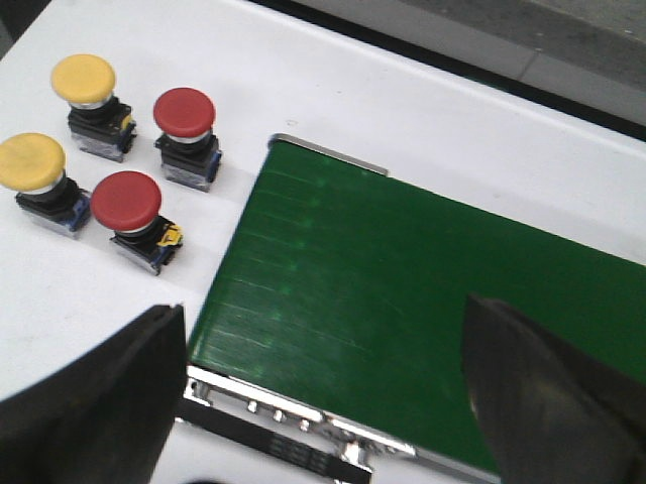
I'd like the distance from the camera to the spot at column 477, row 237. 12.3 inches
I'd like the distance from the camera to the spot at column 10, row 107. 14.8 inches
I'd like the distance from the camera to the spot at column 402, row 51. 18.5 inches
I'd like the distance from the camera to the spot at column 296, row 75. 17.1 inches
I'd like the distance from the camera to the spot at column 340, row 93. 17.1 inches
